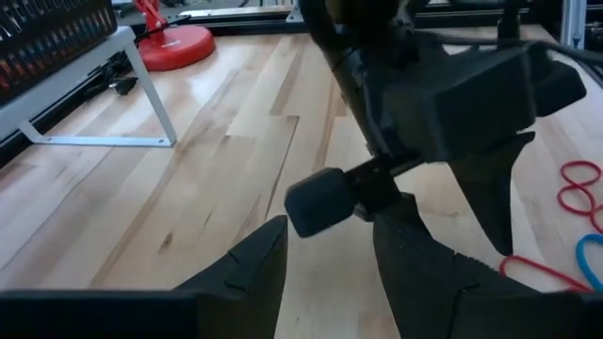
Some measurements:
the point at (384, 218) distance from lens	0.101 meters
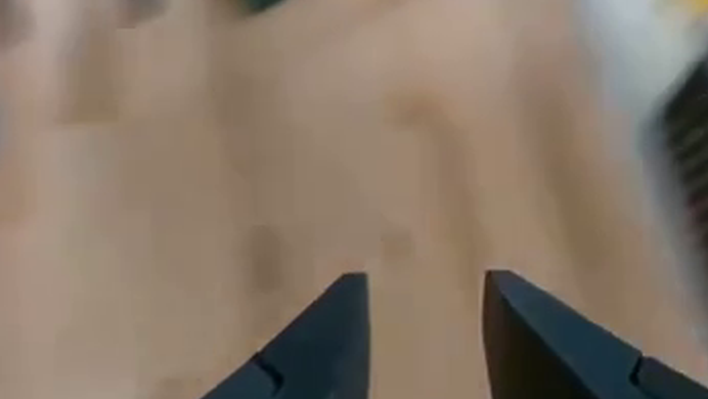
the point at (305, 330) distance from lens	0.082 meters
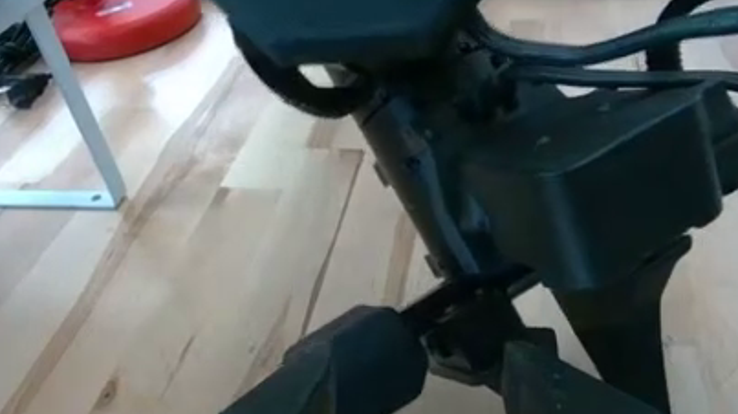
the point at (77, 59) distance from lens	0.564 meters
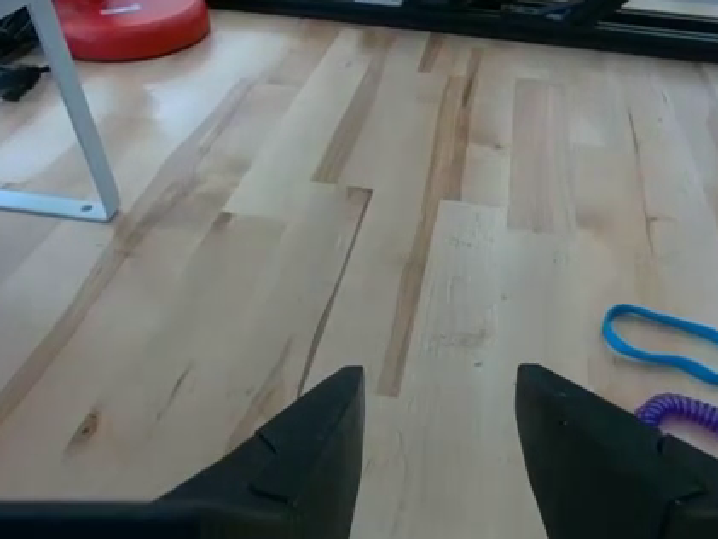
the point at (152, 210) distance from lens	0.353 meters
